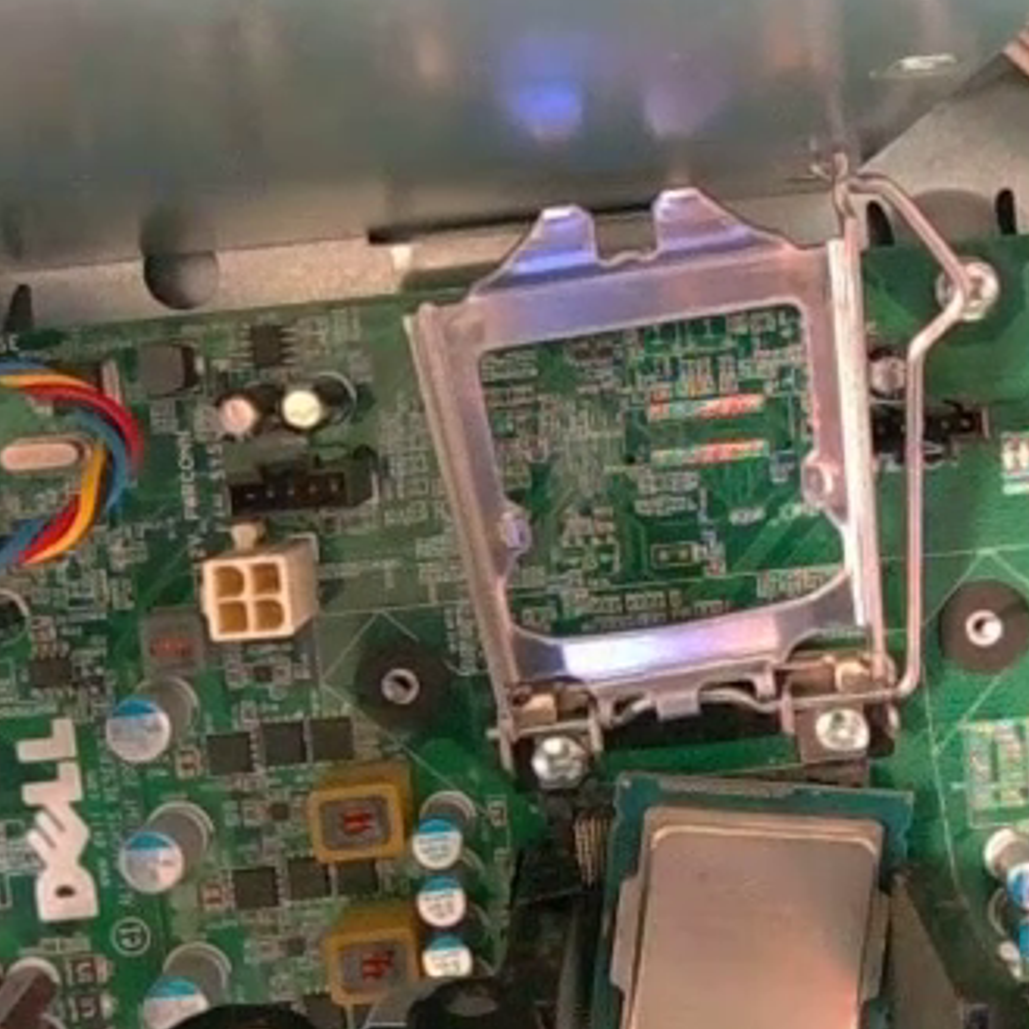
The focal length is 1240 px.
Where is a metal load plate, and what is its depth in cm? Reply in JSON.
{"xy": [670, 448], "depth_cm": 15.9}
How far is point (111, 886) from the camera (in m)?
0.161
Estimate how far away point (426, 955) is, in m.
0.155
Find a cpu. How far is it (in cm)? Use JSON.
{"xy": [749, 946], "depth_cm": 15.1}
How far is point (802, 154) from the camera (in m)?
0.128
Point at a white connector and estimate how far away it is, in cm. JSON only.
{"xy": [258, 592], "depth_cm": 14.7}
